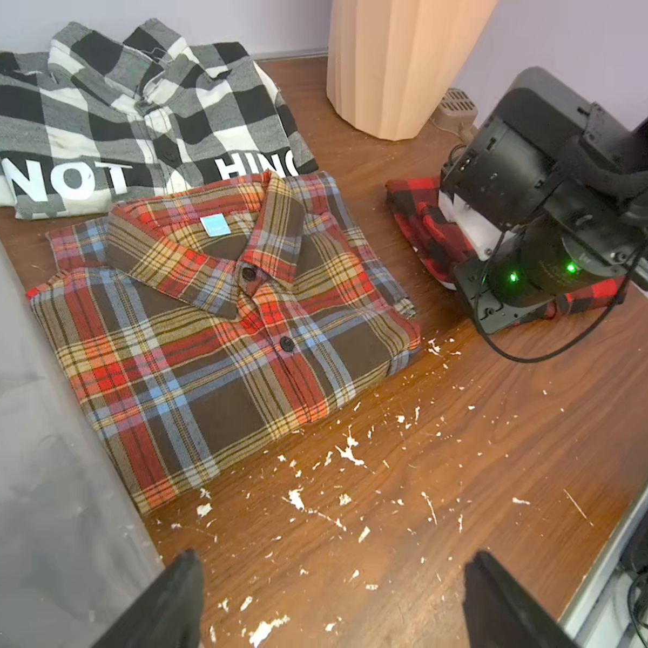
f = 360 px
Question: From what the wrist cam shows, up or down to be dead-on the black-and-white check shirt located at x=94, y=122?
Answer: Up

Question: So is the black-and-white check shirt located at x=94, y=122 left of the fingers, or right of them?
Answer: Left

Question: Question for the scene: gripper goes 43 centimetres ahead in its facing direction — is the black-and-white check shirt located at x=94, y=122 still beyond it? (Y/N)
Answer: N

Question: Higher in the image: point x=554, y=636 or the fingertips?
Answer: The fingertips

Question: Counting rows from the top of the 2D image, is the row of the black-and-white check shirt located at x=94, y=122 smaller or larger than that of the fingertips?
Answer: Smaller

